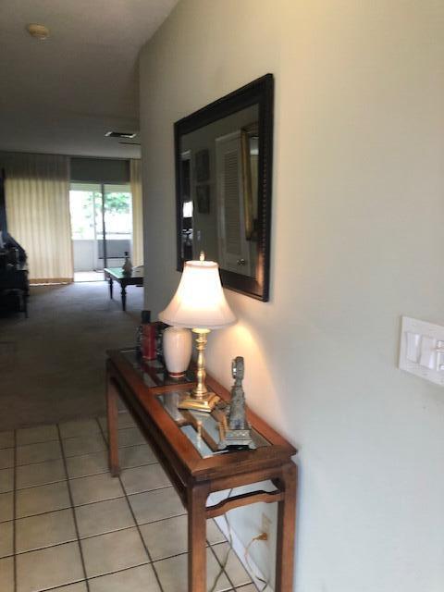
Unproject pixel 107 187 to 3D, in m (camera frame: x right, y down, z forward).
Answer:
(-2.30, -2.19, 9.28)

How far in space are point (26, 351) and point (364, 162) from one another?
4.31 m

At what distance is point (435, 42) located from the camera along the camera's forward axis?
2.93 feet

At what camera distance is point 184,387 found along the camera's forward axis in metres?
1.86

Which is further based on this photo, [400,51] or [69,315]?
[69,315]

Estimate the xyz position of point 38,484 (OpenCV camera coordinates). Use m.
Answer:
(-0.95, 0.97, 2.37)

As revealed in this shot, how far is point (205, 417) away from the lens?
1593mm

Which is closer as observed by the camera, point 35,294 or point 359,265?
point 359,265

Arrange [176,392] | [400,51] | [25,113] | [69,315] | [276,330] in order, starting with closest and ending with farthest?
[400,51] → [276,330] → [176,392] → [25,113] → [69,315]

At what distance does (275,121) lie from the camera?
4.73 ft

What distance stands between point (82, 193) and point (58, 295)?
2526 millimetres

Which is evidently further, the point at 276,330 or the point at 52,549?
the point at 52,549

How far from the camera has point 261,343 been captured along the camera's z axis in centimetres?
162

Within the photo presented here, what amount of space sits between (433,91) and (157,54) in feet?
6.66

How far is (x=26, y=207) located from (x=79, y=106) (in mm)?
4646

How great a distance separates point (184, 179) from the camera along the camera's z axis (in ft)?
7.27

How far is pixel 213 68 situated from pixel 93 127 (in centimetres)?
421

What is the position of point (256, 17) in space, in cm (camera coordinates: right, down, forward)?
(11, -92, 152)

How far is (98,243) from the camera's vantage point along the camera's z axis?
973 cm

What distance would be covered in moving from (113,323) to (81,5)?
13.1 feet

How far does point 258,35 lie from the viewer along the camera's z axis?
1.51 meters

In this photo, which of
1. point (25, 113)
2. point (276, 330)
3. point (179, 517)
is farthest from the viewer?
point (25, 113)

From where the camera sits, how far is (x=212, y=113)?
1.85 m
